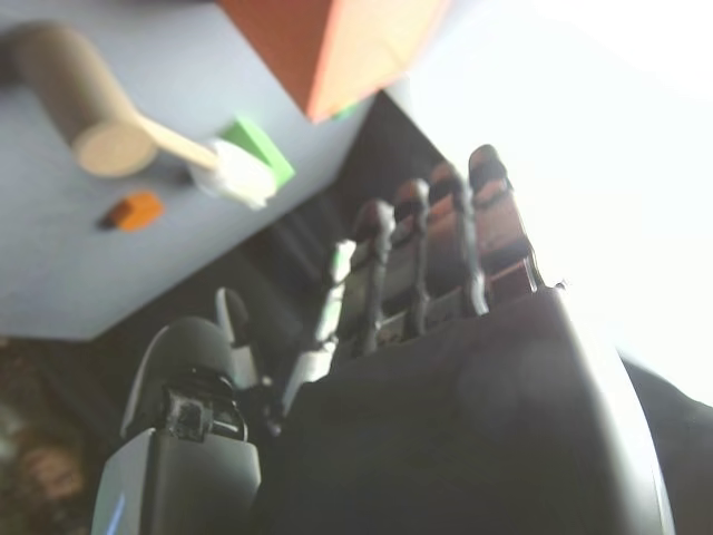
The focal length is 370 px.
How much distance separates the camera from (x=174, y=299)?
28.93 inches

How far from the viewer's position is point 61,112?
0.174 metres

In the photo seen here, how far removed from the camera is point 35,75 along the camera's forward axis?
0.177m

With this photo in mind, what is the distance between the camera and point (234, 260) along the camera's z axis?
30.45 inches

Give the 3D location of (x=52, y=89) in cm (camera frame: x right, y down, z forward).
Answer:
(-16.1, -9.6, 17.5)

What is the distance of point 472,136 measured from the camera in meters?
0.638

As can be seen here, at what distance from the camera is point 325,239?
0.850 metres

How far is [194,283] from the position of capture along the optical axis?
746 mm

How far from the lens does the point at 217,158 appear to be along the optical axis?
0.979 ft

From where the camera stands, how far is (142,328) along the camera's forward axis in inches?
28.26
